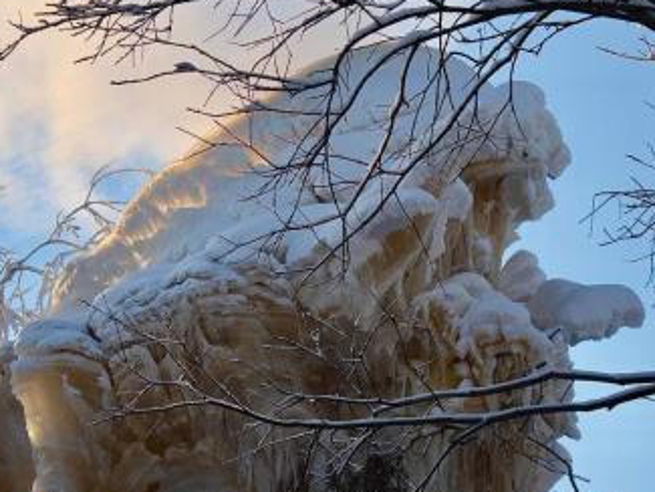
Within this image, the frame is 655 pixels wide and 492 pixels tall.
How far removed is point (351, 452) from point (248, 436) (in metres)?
2.77

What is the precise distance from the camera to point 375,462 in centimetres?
836

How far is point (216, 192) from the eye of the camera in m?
10.8

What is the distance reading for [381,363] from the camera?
893cm

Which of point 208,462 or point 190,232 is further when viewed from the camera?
point 190,232

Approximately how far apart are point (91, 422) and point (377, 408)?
115 inches

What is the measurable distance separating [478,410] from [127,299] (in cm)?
241

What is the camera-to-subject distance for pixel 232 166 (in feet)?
35.7

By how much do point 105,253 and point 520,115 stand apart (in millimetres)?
3401

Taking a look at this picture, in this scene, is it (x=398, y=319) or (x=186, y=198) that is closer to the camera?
(x=398, y=319)

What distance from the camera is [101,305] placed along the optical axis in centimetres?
910

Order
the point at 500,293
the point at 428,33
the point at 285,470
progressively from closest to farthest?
the point at 428,33 < the point at 285,470 < the point at 500,293

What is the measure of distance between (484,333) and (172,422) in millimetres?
2090

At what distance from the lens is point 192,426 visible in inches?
348

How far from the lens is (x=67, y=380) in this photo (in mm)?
8744

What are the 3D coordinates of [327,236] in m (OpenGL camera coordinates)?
(0.00, 0.06, -8.67)

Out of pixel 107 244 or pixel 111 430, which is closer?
pixel 111 430

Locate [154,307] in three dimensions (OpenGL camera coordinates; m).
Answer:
(-1.11, -0.39, -8.73)

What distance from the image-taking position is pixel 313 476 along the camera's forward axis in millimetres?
8171

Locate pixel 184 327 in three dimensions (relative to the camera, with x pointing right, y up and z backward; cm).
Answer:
(-90, -52, -863)

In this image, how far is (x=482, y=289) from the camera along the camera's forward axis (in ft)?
30.8

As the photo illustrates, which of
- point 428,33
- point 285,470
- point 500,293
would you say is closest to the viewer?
point 428,33

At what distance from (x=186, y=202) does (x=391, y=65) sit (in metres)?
1.94
